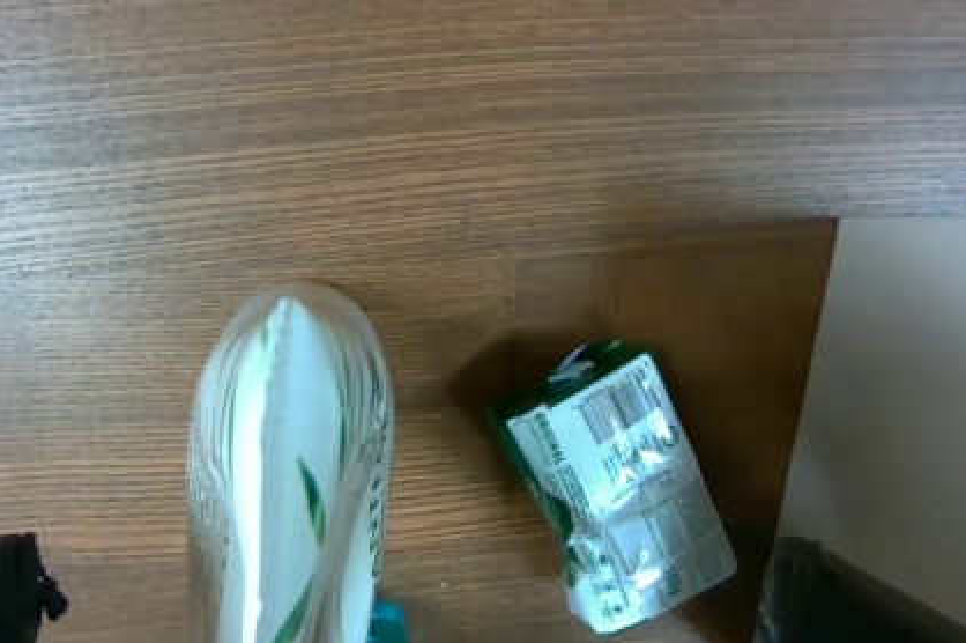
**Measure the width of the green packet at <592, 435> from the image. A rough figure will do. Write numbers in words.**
fifty-one millimetres

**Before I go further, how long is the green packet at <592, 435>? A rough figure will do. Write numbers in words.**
eighty-nine millimetres

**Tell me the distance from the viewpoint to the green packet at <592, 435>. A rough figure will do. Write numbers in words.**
two hundred thirty-eight millimetres

